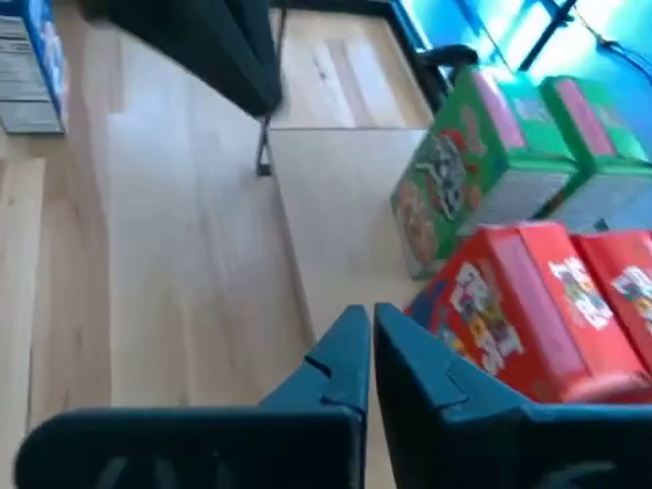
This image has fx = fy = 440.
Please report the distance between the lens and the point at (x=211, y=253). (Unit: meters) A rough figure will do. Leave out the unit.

0.33

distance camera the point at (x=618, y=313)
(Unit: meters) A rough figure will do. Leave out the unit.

0.17

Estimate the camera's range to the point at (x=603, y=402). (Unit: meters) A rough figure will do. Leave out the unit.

0.15

